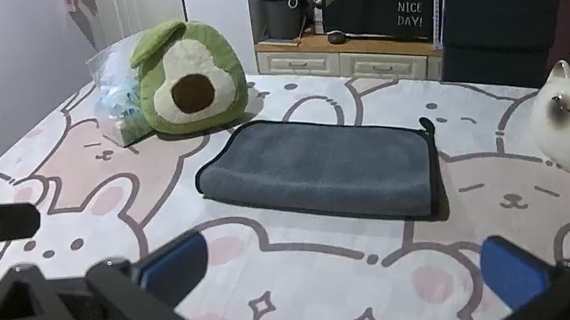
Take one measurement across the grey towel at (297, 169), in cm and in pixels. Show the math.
Physical size ~ 30.1 cm
Opposite edges: (199, 171), (437, 168)
Size in the image = sqrt((437 - 199)**2 + (171 - 168)**2) = 238 px
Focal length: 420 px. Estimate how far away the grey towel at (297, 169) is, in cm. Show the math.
Depth = focal length * physical size / size in the image = 420 * 30.1 / 238 = 53.1 cm
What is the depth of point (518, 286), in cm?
10.5
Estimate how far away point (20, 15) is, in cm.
89.3
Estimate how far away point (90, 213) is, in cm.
49.6
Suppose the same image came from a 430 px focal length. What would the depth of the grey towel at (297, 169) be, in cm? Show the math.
Depth = focal length * physical size / size in the image = 430 * 30.1 / 238 = 54.4 cm
